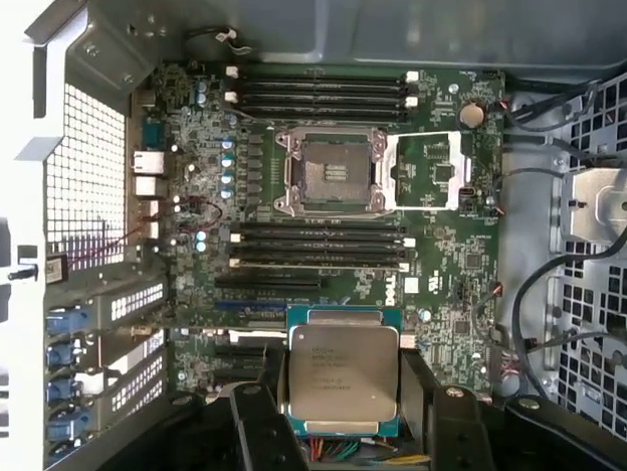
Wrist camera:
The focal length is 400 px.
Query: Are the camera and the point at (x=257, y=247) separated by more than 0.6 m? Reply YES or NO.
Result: NO.
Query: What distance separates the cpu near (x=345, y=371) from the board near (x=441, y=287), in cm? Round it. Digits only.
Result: 21
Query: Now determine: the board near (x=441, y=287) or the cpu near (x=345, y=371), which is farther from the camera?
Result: board
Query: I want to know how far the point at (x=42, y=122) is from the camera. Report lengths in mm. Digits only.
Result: 204
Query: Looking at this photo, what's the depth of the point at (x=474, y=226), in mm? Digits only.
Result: 345
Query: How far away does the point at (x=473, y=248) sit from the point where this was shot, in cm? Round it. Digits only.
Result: 35
